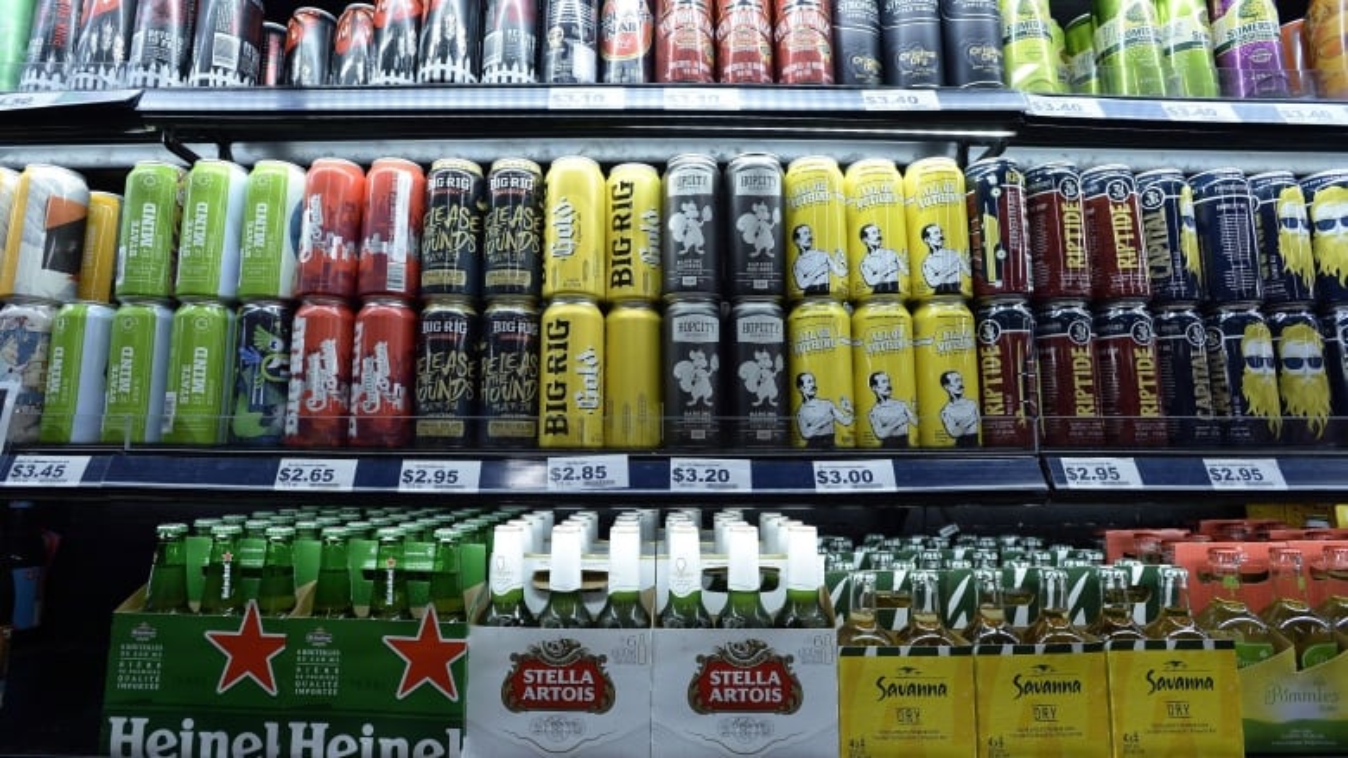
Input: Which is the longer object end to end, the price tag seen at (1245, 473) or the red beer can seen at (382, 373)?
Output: The red beer can.
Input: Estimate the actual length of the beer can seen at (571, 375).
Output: 0.157 m.
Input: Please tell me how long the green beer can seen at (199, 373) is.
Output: 0.151 m.
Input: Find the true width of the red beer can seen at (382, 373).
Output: 0.068 m.
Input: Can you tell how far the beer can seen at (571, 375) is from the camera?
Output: 0.974 m.
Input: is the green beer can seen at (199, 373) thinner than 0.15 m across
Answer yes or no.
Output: Yes.
